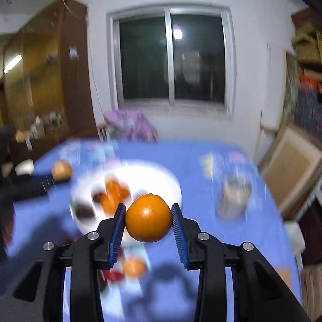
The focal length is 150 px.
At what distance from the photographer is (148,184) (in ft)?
1.301

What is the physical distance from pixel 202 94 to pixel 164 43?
626 mm

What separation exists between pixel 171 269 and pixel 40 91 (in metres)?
1.694

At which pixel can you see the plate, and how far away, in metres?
[163,178], 0.392 metres

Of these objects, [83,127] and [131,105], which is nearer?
[83,127]

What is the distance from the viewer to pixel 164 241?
25.7 cm

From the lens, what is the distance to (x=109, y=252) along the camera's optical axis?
6.5 cm

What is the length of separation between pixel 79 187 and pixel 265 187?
52.2 centimetres

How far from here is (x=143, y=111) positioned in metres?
1.406

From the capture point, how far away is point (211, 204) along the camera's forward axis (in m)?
0.341

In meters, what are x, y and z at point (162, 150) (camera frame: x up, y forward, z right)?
(0.038, 0.571, 0.006)

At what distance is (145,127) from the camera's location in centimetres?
110.0

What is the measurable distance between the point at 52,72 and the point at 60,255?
1.495 meters

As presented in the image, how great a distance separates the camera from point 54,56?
0.826 meters

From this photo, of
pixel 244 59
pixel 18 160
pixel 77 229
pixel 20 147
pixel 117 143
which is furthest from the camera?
pixel 18 160

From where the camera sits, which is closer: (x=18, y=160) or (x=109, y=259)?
(x=109, y=259)

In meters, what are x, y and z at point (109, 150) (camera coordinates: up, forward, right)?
(0.046, 0.590, -0.207)

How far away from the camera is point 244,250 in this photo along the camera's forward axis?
2.50 inches
